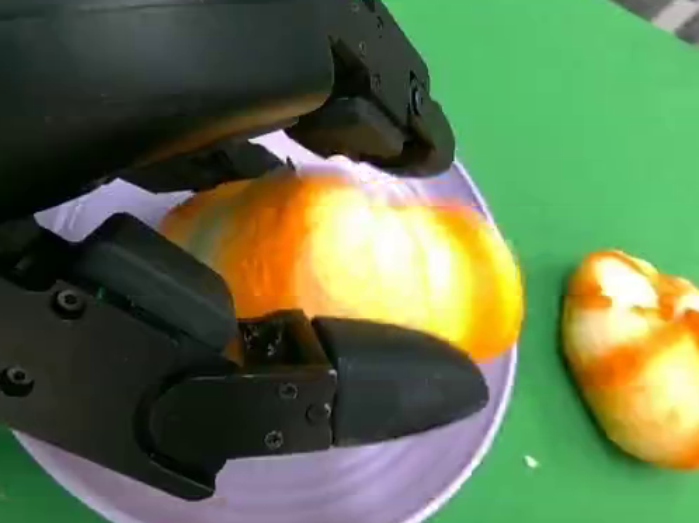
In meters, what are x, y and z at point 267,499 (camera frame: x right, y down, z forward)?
(-0.025, 0.072, 0.167)

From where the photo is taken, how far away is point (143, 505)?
14.2cm

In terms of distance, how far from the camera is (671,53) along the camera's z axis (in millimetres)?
494

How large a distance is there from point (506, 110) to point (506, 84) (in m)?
0.024

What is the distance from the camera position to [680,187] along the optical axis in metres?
0.390

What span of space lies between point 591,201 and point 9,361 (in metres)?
0.324

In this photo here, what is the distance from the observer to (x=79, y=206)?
7.27 inches

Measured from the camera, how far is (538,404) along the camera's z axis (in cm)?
24.4

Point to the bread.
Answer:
[351, 258]

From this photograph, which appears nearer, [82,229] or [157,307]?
[157,307]

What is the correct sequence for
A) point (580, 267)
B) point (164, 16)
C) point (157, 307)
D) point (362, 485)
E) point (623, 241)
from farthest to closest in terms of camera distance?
point (623, 241), point (580, 267), point (362, 485), point (157, 307), point (164, 16)

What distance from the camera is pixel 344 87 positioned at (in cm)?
12.2

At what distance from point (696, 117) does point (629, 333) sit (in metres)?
0.312

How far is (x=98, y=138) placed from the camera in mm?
61

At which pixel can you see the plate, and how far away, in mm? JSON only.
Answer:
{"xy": [295, 511], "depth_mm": 167}

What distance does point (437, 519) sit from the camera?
0.200 meters

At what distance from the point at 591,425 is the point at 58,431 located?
9.29 inches

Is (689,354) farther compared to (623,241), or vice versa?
(623,241)

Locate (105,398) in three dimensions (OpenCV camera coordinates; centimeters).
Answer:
(-3.6, 2.0, 8.2)
